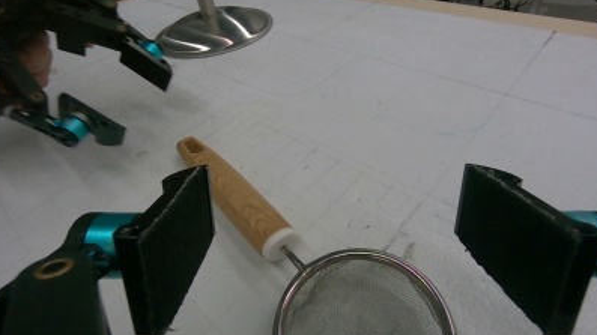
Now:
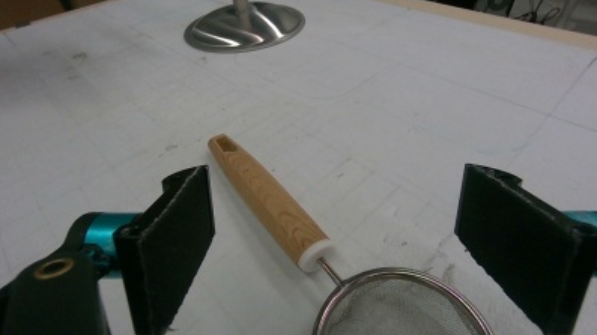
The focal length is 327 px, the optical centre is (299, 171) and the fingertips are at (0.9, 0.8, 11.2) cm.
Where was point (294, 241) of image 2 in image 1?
[256, 231]
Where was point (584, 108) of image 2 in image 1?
[539, 86]
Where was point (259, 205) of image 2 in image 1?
[224, 200]
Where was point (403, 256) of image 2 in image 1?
[366, 238]
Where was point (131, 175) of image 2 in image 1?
[102, 182]
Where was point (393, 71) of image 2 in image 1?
[358, 64]
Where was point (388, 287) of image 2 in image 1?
[350, 268]
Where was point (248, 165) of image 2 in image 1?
[215, 164]
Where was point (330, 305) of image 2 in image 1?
[292, 289]
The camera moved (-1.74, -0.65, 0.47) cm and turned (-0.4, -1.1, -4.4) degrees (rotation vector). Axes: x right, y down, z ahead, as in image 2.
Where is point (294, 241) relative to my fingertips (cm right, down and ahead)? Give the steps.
In image 1: (256, 231)
Lens distortion: small
Without the rotation = (256, 231) rotated by (0.4, 1.1, 4.4) degrees = (258, 225)
Parallax in x = 258 − 294 = -36 px
Pixels from centre = 258 − 299 = -41 px
Depth = (focal length × move right − pixels from centre × move ahead) ÷ parallax = (327 × (-1.74) − (-41) × 0.47) ÷ (-36) = (-568.98 − (-19.27)) ÷ (-36) = -549.71 ÷ (-36) = 15.3 cm
Right of the camera = (x − centre x) × depth ÷ focal length = (294 − 299) × 15.3 ÷ 327 = -0.2 cm
Down from the camera = (y − centre y) × depth ÷ focal length = (241 − 171) × 15.3 ÷ 327 = 3.3 cm
Offset = (right, down, depth) − fingertips = (-0.2, 3.3, 15.3) − (0.9, 0.8, 11.2) = (-1.1, 2.5, 4.1) cm
If I closed now, would that point be between the fingertips? no
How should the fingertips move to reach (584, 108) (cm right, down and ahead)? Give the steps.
In image 1: (539, 86)
Lens distortion: small
Without the rotation = (539, 86) rotated by (0.4, 1.1, 4.4) degrees = (555, 102)
Parallax in x = 555 − 584 = -29 px
Pixels from centre = 555 − 299 = 256 px
Depth = (focal length × move right − pixels from centre × move ahead) ÷ parallax = (327 × (-1.74) − 256 × 0.47) ÷ (-29) = (-568.98 − 120.32) ÷ (-29) = -689.3 ÷ (-29) = 23.8 cm
Right of the camera ≈ 20.9 cm
Down from the camera ≈ -4.6 cm
Offset = (right, down, depth) − fingertips = (20.9, -4.6, 23.8) − (0.9, 0.8, 11.2) = (20.0, -5.4, 12.6) cm
If I closed now, would that point be between the fingertips? no
